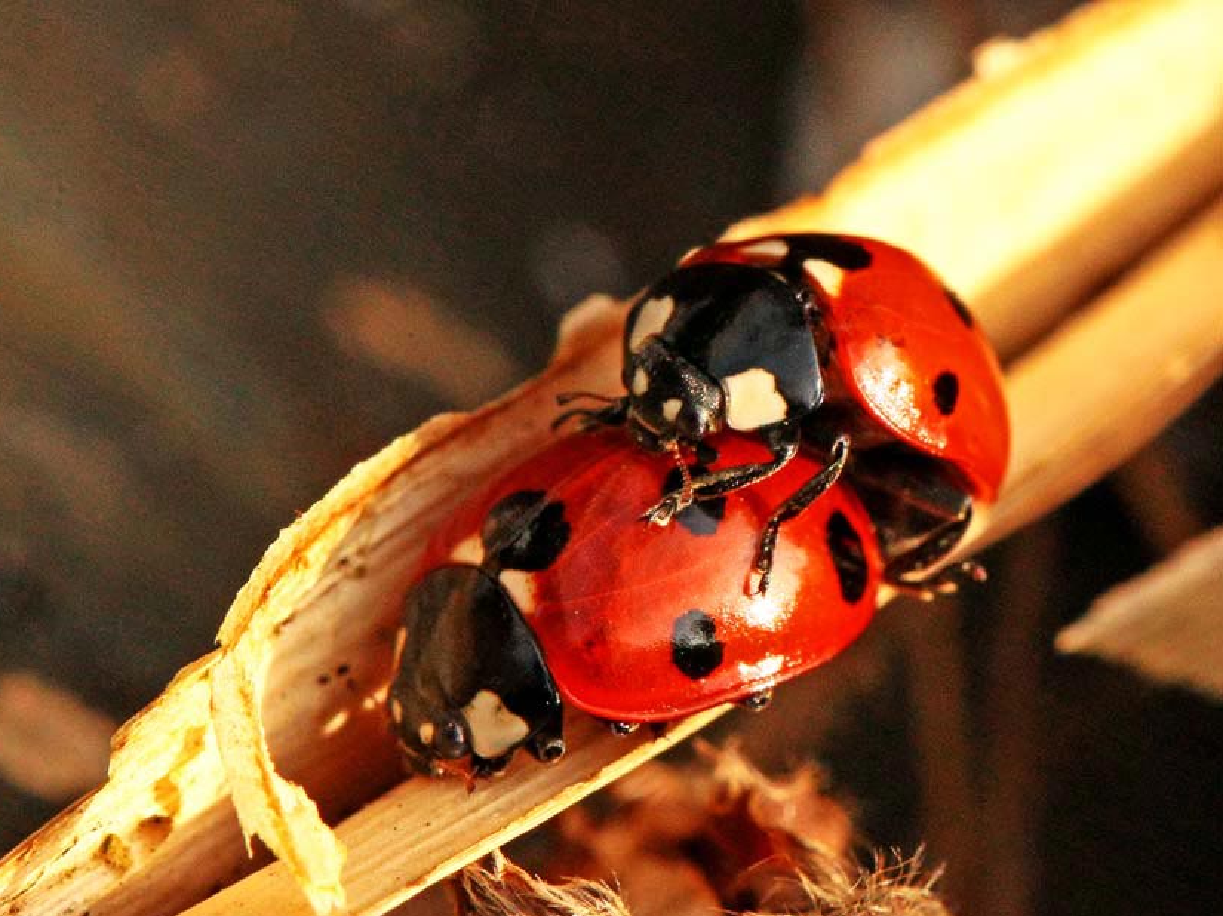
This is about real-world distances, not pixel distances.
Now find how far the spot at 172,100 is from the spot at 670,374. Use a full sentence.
The spot at 670,374 and the spot at 172,100 are 11 mm apart.
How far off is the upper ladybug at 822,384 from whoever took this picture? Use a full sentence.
The scene depth at the upper ladybug at 822,384 is 30 mm.
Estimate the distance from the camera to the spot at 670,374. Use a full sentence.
The z-distance from the camera to the spot at 670,374 is 29 mm.
